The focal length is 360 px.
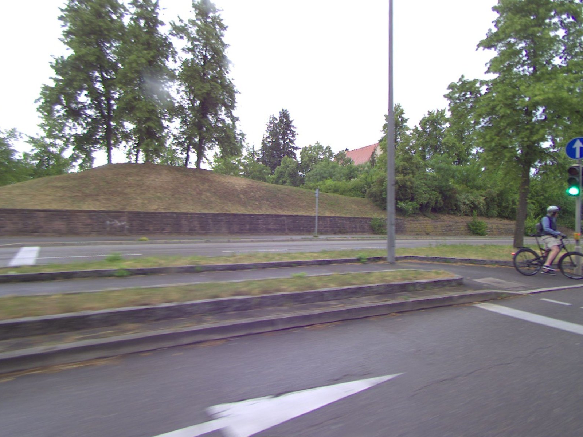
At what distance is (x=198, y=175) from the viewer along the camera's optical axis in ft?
87.7

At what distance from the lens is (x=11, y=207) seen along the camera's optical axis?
652 inches

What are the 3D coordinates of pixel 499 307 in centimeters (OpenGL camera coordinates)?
(374, -155, -668)

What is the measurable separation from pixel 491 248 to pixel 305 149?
38834 millimetres

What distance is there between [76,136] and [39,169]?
19.7m

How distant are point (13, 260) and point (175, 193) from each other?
12858 mm

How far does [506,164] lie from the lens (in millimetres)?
14054

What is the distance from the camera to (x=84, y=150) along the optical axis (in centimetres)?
2541

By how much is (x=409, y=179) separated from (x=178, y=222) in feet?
65.6

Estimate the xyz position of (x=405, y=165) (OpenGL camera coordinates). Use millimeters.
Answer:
(9964, 4437, -32172)

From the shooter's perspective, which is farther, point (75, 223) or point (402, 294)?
point (75, 223)

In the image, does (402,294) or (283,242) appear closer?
(402,294)

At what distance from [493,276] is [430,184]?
79.0ft

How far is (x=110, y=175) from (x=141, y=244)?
9.81 metres

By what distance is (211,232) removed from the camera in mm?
20590

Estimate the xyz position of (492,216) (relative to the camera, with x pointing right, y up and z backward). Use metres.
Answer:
(20.16, 0.23, -37.27)

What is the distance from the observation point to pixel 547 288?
8.53 m

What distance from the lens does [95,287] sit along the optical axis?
6344 mm

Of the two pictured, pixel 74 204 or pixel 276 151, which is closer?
pixel 74 204

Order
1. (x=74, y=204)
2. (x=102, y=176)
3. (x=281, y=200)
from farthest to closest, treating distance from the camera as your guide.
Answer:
(x=281, y=200), (x=102, y=176), (x=74, y=204)

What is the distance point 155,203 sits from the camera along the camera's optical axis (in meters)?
20.5

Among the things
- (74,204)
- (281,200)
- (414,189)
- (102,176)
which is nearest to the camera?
(74,204)

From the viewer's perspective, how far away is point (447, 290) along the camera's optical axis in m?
7.12
